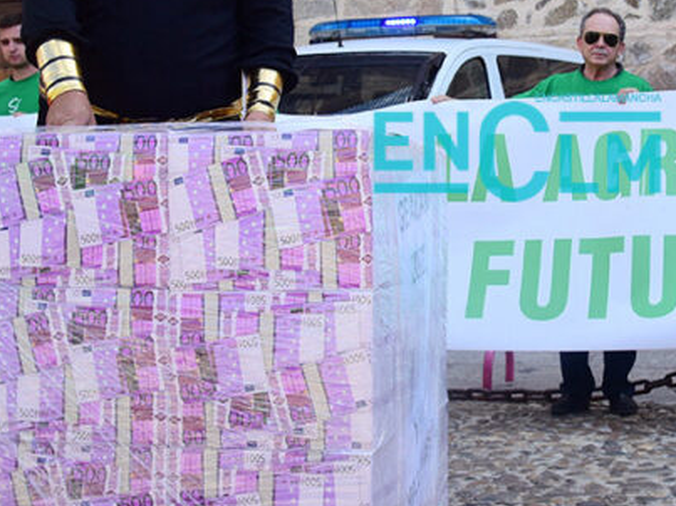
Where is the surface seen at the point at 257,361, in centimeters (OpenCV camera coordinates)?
(-14, 20, 235)

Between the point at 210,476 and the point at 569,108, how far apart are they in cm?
321

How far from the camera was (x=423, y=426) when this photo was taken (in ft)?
8.90

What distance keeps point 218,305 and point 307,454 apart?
1.05 feet

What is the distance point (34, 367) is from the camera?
8.13ft

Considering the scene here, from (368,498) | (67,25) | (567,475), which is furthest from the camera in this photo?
(567,475)

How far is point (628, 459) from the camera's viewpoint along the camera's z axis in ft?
13.6

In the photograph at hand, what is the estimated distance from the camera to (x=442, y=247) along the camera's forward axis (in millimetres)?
2943

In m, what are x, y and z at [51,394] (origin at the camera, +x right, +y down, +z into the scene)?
(-0.53, 0.26, 2.47)

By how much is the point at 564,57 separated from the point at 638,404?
3.02 m

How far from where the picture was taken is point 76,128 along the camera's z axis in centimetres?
257

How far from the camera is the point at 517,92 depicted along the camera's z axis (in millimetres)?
7079

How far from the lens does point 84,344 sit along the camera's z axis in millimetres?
2447

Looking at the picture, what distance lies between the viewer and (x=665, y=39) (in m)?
9.82

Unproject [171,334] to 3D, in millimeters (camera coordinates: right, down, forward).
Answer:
(-301, 147, 2397)

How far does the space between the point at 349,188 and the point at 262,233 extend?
0.19m

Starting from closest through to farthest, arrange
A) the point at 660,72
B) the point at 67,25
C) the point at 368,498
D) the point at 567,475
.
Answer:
the point at 368,498, the point at 67,25, the point at 567,475, the point at 660,72

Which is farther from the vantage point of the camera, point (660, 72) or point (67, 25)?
point (660, 72)

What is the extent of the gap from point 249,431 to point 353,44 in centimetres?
471

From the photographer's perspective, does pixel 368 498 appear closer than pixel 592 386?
Yes

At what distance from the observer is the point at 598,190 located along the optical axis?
16.7ft

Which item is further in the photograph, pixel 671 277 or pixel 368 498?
pixel 671 277

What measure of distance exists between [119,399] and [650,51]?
8.22 m
